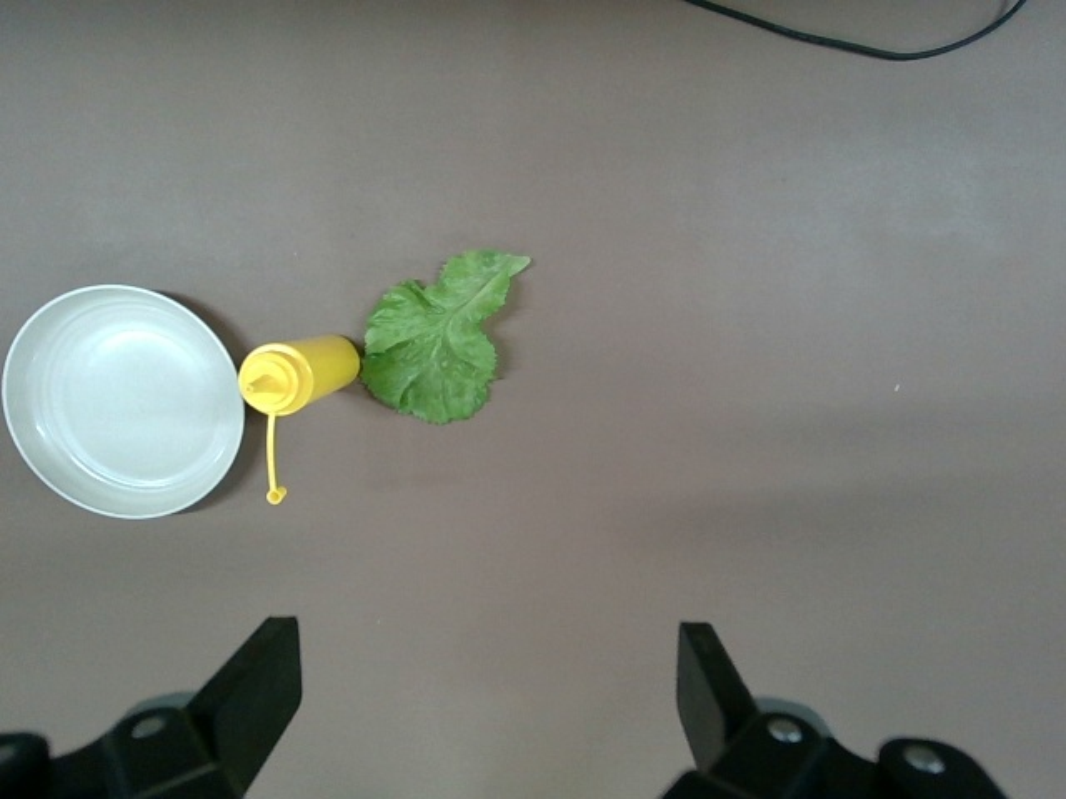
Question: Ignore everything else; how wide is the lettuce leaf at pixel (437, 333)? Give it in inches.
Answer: Just about 4.0 in.

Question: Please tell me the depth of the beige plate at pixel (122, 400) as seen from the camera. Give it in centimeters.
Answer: 55.1 cm from the camera.

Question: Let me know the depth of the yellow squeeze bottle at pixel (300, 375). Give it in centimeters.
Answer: Roughly 41.4 cm.

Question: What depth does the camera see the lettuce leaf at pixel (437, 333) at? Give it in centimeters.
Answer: Maybe 53.3 cm.

